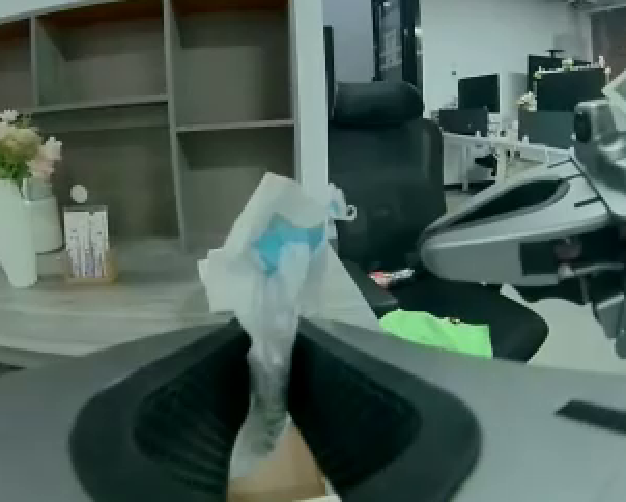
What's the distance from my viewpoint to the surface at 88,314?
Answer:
I'd say 0.431 meters.
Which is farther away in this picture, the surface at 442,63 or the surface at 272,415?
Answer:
That would be the surface at 442,63.
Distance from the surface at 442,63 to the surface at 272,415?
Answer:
Roughly 3.803 meters in a straight line.
